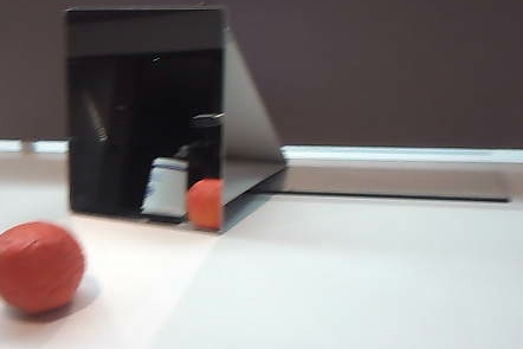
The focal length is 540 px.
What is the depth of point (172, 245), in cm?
54.2
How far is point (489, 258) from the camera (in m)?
0.495
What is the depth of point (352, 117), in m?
0.734
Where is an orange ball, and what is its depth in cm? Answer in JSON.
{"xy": [34, 262], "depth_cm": 41.3}
